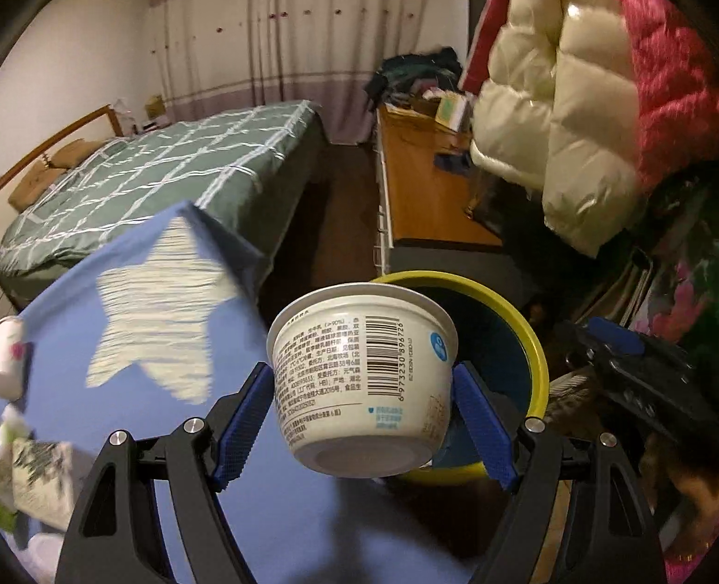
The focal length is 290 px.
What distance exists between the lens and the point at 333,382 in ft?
0.30

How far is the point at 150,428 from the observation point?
0.15 meters

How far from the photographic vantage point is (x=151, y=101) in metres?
2.03

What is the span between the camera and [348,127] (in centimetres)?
250.6

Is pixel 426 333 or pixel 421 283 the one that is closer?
pixel 426 333

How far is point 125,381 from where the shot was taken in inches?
6.95

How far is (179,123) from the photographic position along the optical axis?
1.62 metres

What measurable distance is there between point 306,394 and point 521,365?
27.6 cm

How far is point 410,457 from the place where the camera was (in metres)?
0.10

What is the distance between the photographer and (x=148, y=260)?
10.49 inches

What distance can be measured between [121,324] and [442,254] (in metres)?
0.59

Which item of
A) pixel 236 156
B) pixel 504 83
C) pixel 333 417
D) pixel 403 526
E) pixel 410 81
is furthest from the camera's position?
pixel 410 81

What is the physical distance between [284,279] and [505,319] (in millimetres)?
1218

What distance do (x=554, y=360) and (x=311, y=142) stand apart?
5.654 ft

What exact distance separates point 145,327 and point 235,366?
4.48 inches

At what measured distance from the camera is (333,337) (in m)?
0.10

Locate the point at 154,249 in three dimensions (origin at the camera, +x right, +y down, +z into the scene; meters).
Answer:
(-0.244, -0.051, 0.274)

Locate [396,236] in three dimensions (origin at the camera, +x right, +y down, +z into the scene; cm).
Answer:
(8.0, -12.0, 60.5)

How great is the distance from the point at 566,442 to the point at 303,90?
3014 mm

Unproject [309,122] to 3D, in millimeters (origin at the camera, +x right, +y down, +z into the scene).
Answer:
(-315, -1076, 1571)

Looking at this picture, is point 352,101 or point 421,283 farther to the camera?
point 352,101

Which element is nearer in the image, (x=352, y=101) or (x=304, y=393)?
(x=304, y=393)

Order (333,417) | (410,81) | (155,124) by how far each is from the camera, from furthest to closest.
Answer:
(155,124) > (410,81) > (333,417)
